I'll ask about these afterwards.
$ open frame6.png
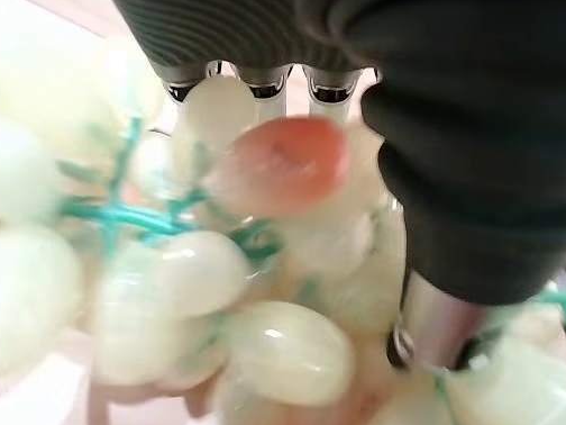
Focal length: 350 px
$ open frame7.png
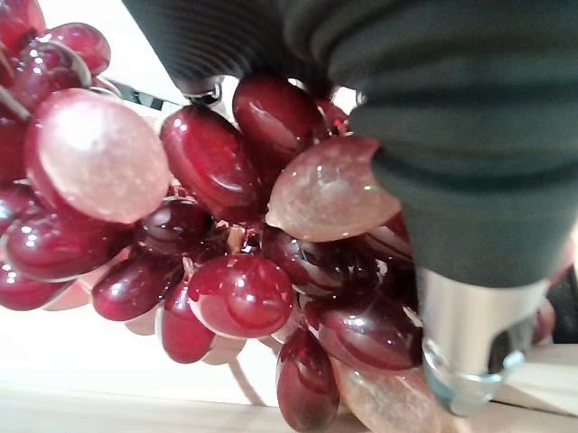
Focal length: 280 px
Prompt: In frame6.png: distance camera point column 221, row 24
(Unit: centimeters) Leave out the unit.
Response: 7.9

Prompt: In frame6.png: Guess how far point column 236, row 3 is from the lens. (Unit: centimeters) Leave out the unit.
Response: 7.1

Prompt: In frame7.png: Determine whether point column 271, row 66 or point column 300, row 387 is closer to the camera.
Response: point column 271, row 66

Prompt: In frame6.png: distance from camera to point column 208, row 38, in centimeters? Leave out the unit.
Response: 8.6

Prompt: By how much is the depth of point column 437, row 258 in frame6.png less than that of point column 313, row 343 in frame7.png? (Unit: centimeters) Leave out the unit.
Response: 3.9

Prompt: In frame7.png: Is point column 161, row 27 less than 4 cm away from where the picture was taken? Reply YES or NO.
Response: NO

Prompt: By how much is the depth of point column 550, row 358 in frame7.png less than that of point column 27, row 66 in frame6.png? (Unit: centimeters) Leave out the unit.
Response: 3.1

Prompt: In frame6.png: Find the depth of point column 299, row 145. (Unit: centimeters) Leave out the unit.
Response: 10.0

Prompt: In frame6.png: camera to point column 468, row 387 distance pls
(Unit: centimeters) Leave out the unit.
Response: 9.0

